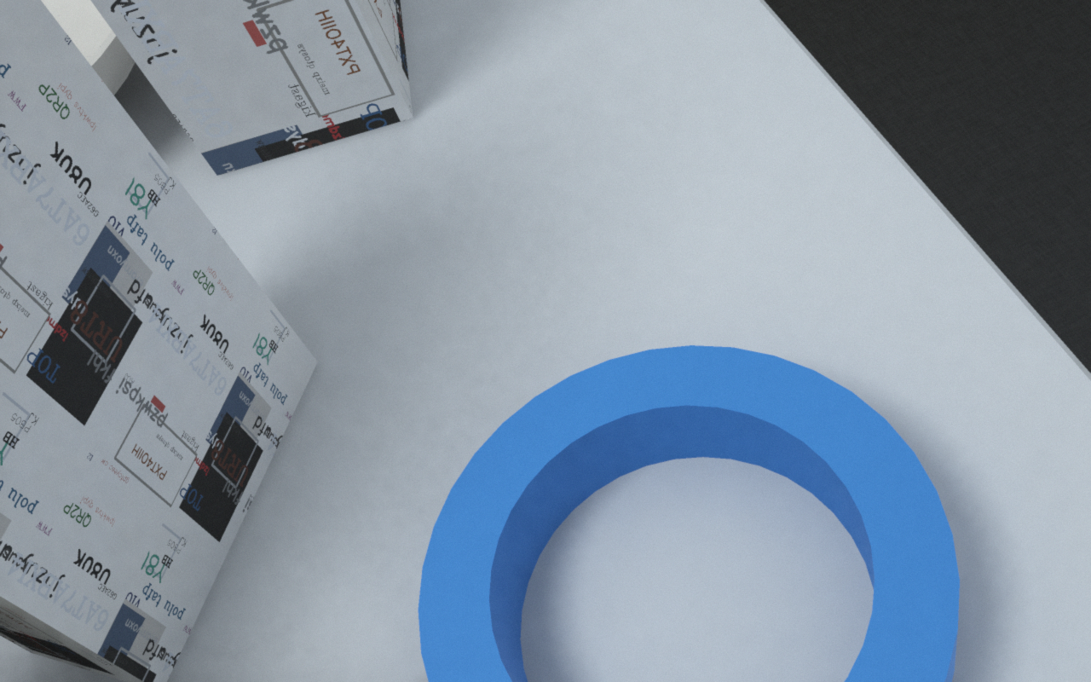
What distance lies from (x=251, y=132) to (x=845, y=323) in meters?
0.183

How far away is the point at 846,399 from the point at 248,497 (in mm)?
147

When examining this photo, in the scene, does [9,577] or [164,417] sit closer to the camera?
[9,577]

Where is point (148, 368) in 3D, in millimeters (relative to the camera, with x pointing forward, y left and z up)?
(257, 85, -6)

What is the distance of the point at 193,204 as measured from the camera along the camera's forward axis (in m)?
0.264

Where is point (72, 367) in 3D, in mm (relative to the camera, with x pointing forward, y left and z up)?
(237, 93, -5)

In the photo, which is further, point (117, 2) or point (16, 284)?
point (117, 2)

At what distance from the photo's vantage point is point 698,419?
0.261 meters

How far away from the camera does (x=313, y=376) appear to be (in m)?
0.317

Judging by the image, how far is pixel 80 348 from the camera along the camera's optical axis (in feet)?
0.782

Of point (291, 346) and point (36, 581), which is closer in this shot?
point (36, 581)

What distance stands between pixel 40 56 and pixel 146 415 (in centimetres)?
7.9

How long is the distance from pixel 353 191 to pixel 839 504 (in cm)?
17.3

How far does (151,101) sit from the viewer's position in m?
0.397

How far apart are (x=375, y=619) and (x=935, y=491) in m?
0.126

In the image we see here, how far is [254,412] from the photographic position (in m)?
0.295

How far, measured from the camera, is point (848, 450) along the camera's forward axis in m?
0.241

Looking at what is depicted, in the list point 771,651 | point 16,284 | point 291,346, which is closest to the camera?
point 16,284

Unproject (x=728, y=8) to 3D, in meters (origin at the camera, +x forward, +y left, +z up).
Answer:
(0.353, -0.054, 0.098)

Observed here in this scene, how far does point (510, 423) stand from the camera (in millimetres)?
265

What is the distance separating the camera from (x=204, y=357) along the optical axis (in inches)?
10.81

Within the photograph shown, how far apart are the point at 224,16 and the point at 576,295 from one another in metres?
0.121

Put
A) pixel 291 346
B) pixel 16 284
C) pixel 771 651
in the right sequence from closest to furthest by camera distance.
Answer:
pixel 16 284
pixel 771 651
pixel 291 346
